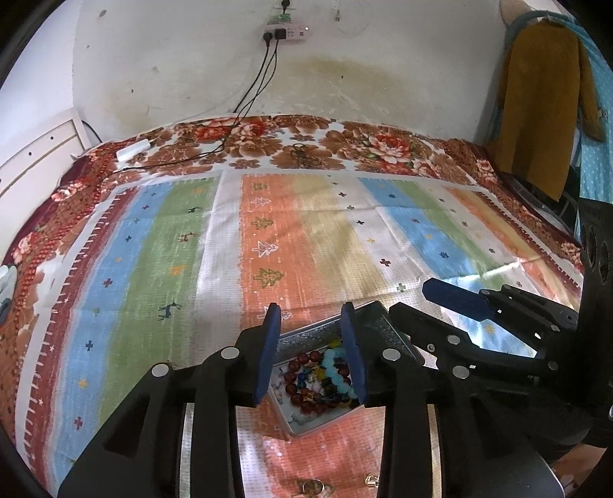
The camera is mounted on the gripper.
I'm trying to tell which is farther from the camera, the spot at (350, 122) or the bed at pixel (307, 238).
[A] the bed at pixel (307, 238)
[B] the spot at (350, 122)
B
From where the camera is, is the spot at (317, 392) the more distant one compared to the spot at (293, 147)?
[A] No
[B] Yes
A
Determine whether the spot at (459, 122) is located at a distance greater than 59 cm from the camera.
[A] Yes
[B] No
A
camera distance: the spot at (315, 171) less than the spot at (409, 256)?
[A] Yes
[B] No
B
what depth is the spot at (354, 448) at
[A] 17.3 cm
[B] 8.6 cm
A
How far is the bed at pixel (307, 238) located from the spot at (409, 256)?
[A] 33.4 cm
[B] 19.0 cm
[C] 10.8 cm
B
